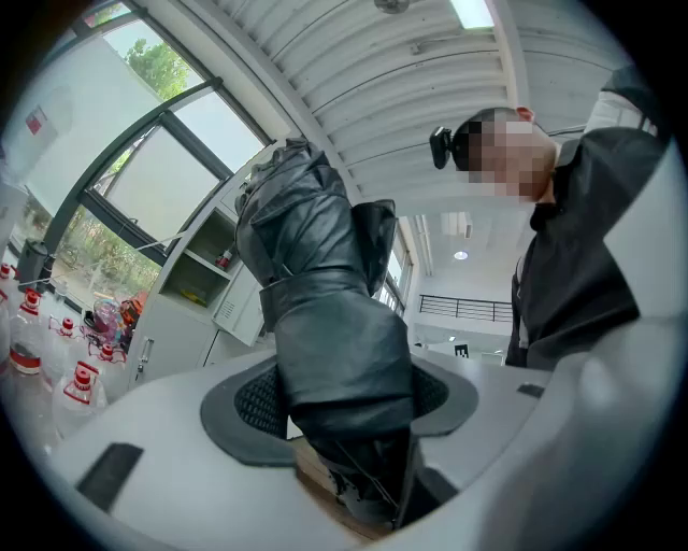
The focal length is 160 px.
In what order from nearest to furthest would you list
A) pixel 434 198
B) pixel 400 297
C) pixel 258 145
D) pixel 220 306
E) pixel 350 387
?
1. pixel 350 387
2. pixel 220 306
3. pixel 258 145
4. pixel 434 198
5. pixel 400 297

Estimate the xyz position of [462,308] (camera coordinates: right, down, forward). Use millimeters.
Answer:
(4157, 1230, 4835)

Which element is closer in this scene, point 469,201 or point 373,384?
point 373,384

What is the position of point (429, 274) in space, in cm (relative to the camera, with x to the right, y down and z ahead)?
(339.6, 7.6, 595.0)

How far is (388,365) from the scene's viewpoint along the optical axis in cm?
8.0

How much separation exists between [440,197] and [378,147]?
0.932 meters

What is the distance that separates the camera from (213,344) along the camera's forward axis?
0.572 metres

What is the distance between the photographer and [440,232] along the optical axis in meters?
4.604

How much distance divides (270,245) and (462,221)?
529.9 centimetres

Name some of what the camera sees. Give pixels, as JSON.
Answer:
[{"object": "folded umbrella", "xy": [321, 281]}]

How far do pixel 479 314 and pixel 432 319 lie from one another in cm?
166.1

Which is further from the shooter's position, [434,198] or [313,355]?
[434,198]

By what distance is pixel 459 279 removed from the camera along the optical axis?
5132 mm

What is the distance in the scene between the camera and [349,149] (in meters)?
1.639

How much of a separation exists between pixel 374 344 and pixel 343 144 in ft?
7.120

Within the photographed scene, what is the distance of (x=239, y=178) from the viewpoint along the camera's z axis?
635 mm

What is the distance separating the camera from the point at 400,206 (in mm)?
2023

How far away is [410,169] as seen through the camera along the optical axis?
1.638 meters
